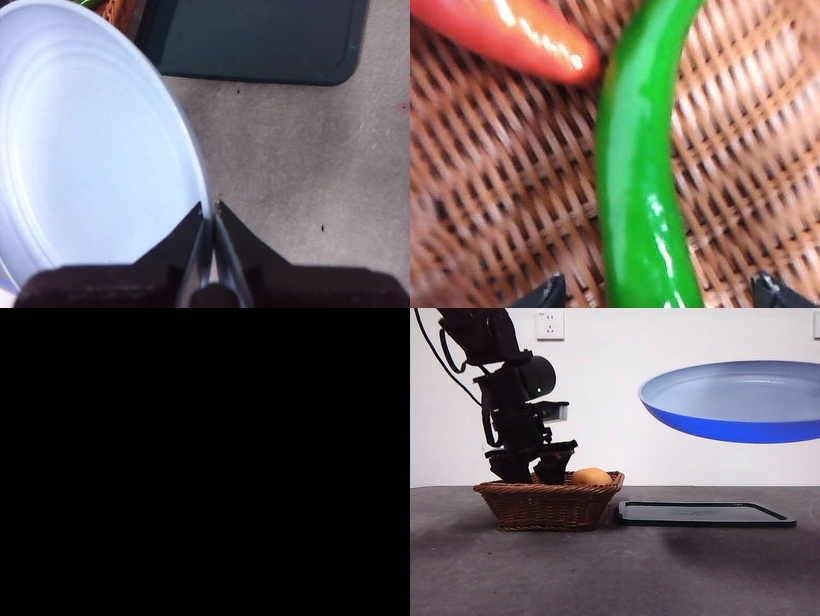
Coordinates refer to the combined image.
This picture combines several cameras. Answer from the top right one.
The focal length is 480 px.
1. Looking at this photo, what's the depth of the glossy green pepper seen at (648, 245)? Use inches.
It's roughly 5.0 in from the lens.
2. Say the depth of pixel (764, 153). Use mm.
I'd estimate 155 mm.
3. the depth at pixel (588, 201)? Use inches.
The depth is 6.1 in.
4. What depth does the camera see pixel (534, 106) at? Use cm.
I'd say 16.2 cm.
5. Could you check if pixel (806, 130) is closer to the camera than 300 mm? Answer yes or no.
yes
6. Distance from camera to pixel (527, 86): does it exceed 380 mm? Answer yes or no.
no
